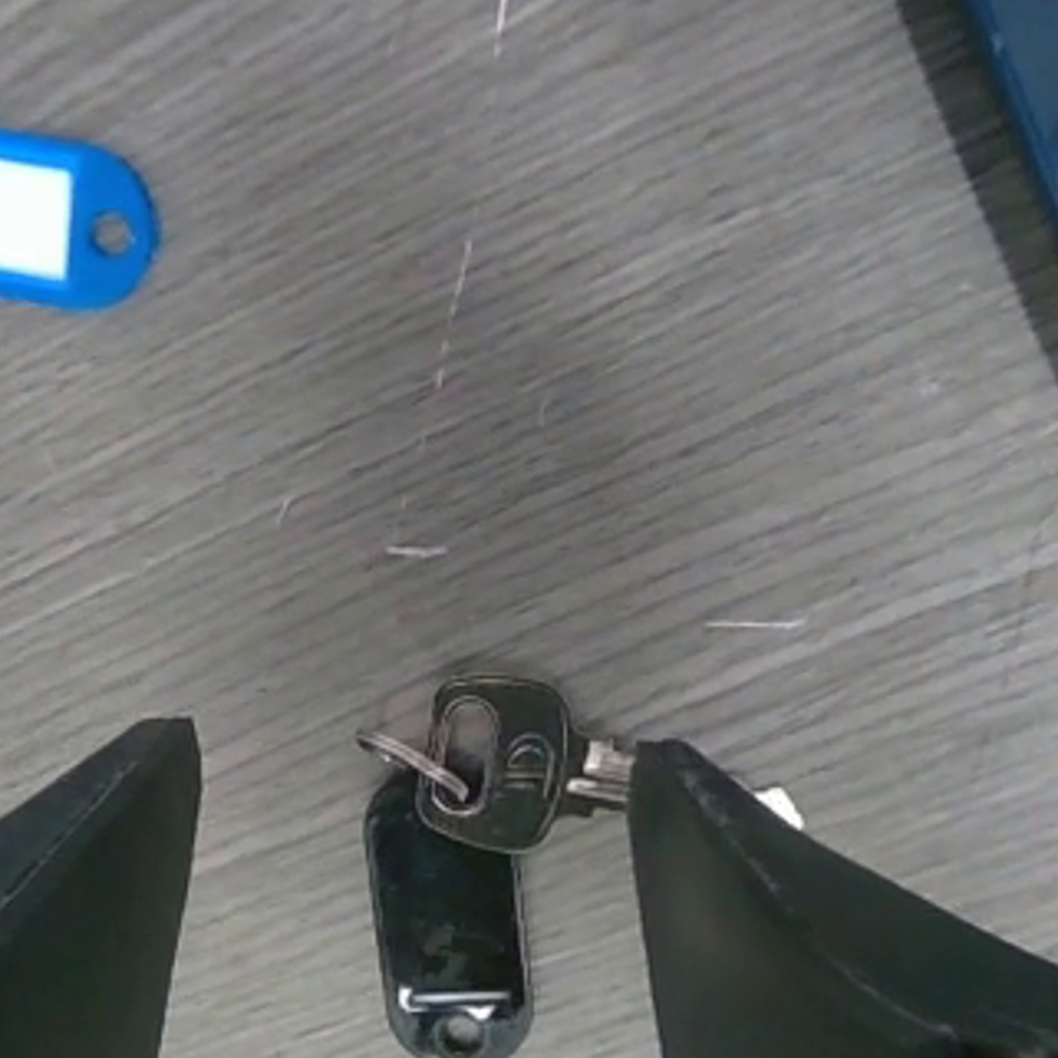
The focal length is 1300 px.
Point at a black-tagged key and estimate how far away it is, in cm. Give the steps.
Position in the image: (449, 931)
Edges: (378, 928), (519, 911)
Apparent size = √((519 − 378)² + (928 − 911)²) = 142 px
Real size ≈ 2.1 cm
Depth = focal length × real size ÷ apparent size = 1300 × 2.1 ÷ 142 = 19.2 cm
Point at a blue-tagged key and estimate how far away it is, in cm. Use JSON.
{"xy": [34, 219], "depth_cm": 17.5}
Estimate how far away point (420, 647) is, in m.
0.182
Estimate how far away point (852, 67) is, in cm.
15.5
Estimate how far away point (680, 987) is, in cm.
12.3
